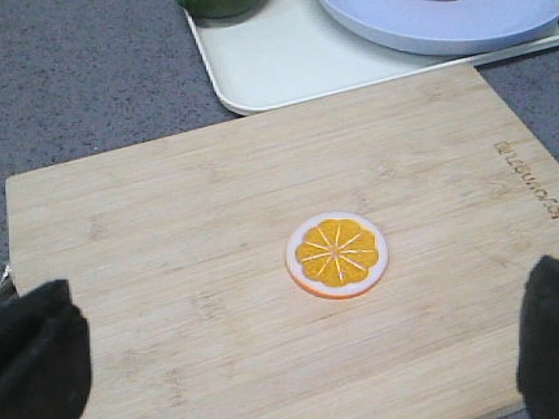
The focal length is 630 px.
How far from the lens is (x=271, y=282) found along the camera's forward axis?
13.64 inches

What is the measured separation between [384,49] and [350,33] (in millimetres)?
35

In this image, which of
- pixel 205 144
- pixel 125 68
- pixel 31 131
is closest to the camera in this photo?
pixel 205 144

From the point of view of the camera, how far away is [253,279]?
0.348m

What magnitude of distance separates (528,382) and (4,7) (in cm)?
58.4

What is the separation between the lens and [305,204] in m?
0.381

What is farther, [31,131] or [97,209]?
[31,131]

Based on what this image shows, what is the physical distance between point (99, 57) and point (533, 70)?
1.113 ft

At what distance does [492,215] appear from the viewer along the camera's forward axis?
0.367 m

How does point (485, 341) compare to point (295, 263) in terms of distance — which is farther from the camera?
point (295, 263)

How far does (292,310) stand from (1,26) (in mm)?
383

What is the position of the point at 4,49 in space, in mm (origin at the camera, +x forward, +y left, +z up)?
(528, 220, 129)

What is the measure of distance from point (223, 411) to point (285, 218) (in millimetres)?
118

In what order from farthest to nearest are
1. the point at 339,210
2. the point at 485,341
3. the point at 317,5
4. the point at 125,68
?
the point at 317,5
the point at 125,68
the point at 339,210
the point at 485,341

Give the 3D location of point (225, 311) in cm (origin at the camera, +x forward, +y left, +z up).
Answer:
(33.6, 2.8, -5.3)

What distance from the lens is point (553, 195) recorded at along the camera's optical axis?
0.374 metres

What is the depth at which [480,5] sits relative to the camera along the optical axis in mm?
530

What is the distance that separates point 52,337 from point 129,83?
425 millimetres

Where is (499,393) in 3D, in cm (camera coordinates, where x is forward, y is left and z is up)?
(29.9, -10.4, -8.7)

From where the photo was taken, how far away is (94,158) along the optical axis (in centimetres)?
41.6

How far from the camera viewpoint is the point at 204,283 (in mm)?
349

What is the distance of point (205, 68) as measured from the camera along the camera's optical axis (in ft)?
1.635

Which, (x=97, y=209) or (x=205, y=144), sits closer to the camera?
(x=97, y=209)
